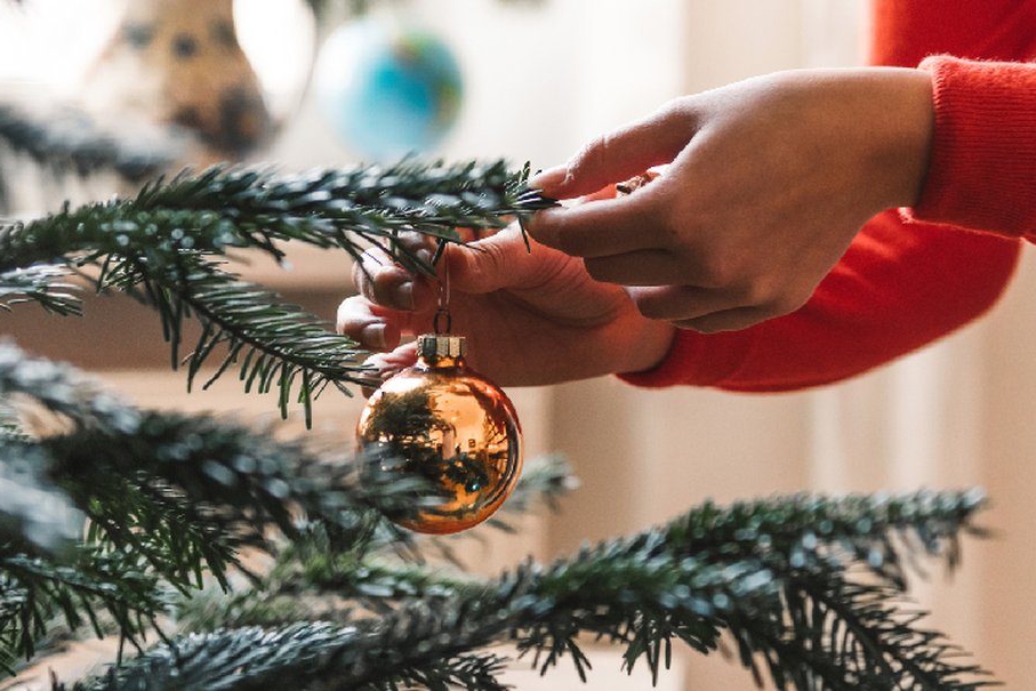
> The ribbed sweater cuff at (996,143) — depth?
73.8 cm, roughly.
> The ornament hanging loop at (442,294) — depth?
73.7 cm, roughly.
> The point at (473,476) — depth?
68.0 cm, roughly.
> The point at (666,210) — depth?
69.5 cm, roughly.
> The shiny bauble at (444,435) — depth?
67.7 cm, roughly.
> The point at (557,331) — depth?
88.1 cm, roughly.
